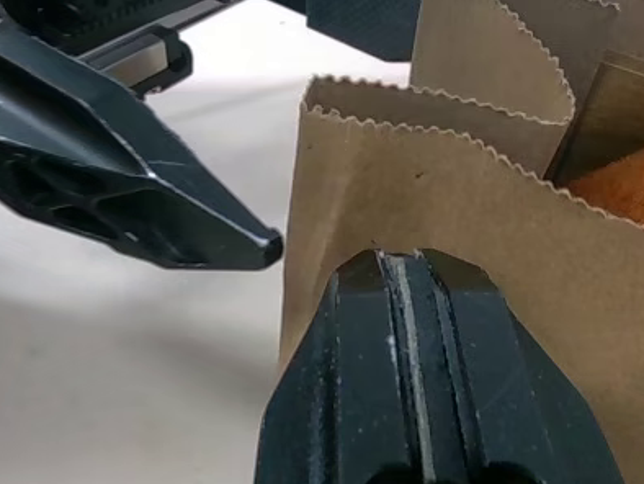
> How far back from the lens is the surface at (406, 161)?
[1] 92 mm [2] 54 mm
[1] 92 mm
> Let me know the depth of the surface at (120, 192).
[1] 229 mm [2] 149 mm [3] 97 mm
[3] 97 mm
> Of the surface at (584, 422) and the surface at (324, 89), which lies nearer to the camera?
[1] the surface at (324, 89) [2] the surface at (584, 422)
[2] the surface at (584, 422)
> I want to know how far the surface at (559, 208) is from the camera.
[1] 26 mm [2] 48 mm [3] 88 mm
[3] 88 mm
